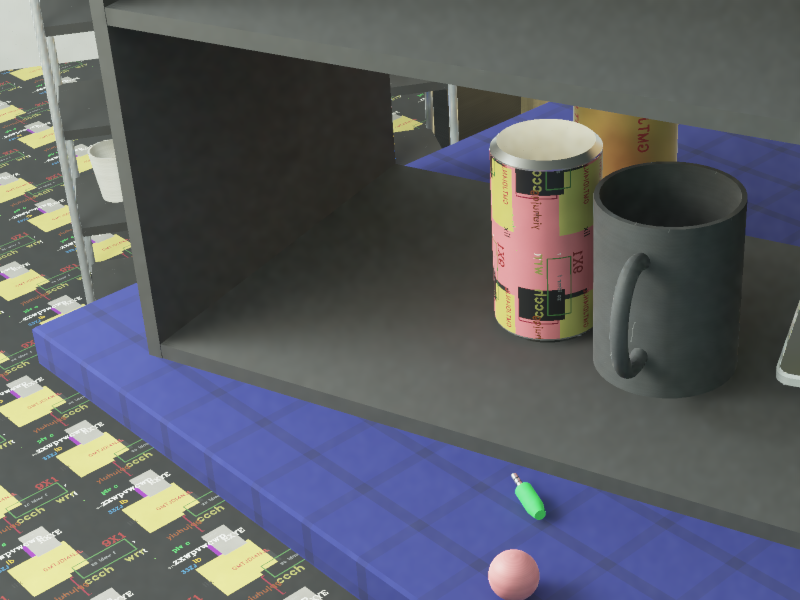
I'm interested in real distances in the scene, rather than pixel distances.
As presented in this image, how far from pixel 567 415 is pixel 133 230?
28.1 centimetres

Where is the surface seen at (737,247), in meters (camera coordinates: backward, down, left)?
(-0.834, -0.029, -0.185)

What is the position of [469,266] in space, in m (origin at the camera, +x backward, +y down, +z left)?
(-1.010, -0.022, -0.046)

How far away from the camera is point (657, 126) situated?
94.1 centimetres

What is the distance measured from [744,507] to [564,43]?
0.253 m

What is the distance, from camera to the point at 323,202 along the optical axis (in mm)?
1077

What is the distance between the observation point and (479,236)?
1.045m

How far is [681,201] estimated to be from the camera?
889mm

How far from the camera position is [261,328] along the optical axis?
95.7cm

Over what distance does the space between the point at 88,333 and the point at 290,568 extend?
86.0 cm

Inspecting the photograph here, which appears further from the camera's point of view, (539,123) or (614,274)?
(539,123)

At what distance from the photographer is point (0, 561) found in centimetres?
183.3

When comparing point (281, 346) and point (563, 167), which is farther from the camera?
point (281, 346)

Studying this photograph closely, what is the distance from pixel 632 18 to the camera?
77.3 cm

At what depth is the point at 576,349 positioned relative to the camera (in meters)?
0.914

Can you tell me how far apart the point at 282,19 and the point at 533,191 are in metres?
0.176

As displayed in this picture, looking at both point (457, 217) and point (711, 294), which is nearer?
point (711, 294)
